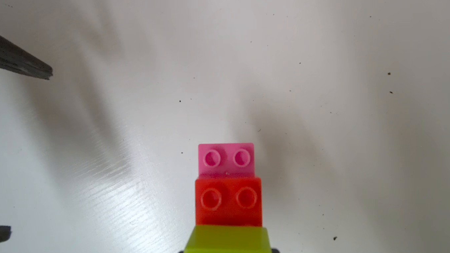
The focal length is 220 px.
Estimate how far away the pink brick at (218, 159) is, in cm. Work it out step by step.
Physical size: about 2.8 cm
Edge pixels: (198, 160), (254, 159)
Size in the image = sqrt((254 - 198)^2 + (160 - 159)^2) = 56 px
Depth = focal length * physical size / size in the image = 220 * 2.8 / 56 = 11.0 cm
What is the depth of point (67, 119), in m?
0.209
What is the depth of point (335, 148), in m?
0.224
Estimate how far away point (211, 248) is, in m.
0.080
